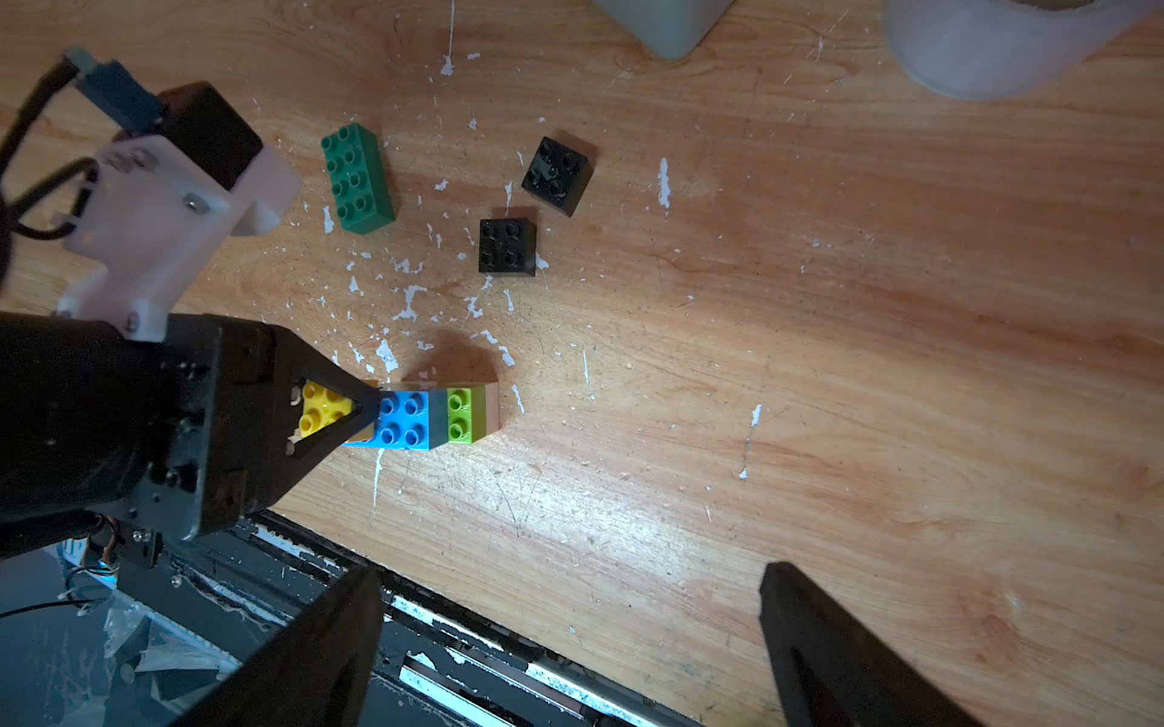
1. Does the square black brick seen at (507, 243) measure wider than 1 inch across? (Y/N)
Y
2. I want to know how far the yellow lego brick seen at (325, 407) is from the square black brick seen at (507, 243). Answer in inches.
5.3
